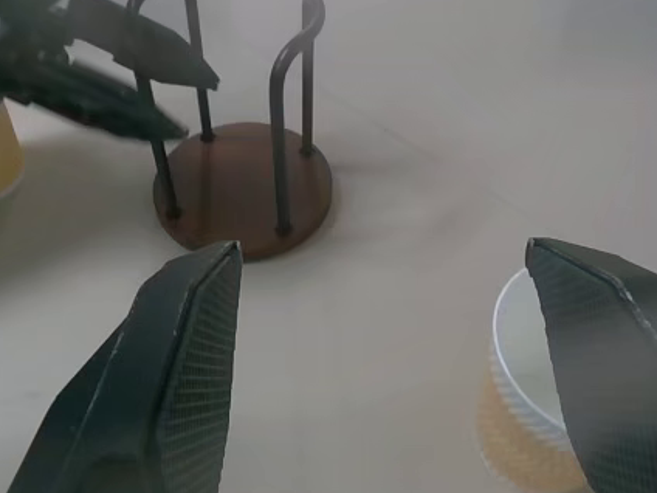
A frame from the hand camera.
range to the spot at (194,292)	7.7 cm
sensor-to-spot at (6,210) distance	35.1 cm
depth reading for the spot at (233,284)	9.5 cm
